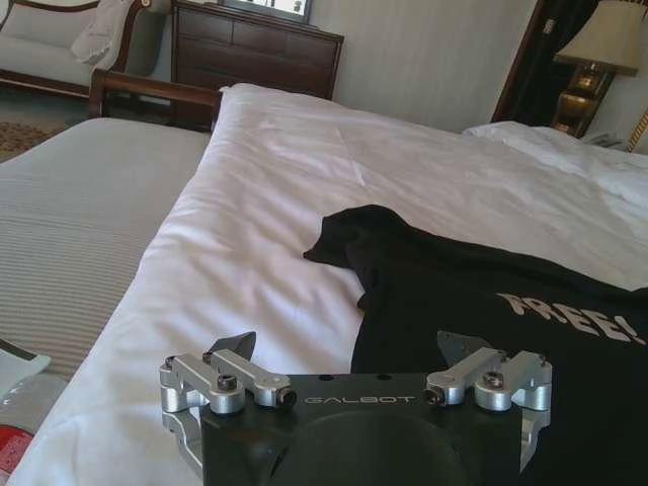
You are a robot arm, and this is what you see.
depth at the point at (x=2, y=128)	226 centimeters.
the point at (x=109, y=182) camera distance	95 centimeters.
the point at (x=557, y=118) vs the point at (x=336, y=309) farther	The point at (x=557, y=118).
depth to the point at (x=605, y=24)	210 centimeters.
